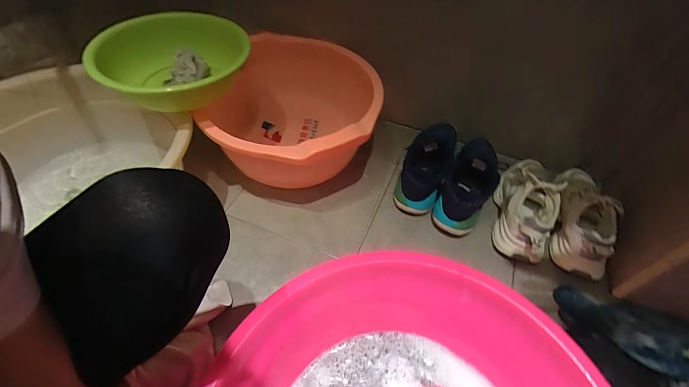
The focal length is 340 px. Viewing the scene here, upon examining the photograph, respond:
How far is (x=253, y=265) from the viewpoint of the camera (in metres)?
0.66

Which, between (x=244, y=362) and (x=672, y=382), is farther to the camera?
(x=672, y=382)

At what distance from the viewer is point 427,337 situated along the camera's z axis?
56.0 centimetres

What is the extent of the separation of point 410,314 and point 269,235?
1.082 ft

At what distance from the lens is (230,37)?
2.279 ft

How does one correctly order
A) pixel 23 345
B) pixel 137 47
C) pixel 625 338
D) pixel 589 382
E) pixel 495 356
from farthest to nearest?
pixel 137 47 → pixel 625 338 → pixel 495 356 → pixel 589 382 → pixel 23 345

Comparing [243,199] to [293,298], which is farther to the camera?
[243,199]

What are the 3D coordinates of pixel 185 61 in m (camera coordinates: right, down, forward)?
(-0.315, -0.263, 0.677)

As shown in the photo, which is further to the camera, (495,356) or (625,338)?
(625,338)

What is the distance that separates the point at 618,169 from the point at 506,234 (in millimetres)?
344

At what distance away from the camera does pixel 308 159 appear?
0.61 metres

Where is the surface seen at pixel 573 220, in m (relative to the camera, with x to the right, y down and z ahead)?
(0.468, 0.056, 0.697)

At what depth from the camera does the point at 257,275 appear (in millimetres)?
648

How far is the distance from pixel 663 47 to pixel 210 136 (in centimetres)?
83.9

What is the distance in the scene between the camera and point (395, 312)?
55.2 centimetres

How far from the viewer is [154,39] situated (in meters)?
0.81

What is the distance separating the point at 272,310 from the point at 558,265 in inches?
22.54

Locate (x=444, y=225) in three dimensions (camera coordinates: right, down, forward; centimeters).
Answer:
(20.9, 6.6, 71.1)

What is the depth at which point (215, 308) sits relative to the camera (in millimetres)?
586

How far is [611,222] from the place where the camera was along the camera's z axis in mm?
659

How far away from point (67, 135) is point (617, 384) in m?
1.19

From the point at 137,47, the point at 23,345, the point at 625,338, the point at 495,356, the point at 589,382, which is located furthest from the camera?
the point at 137,47

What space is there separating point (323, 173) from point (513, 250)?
16.27 inches
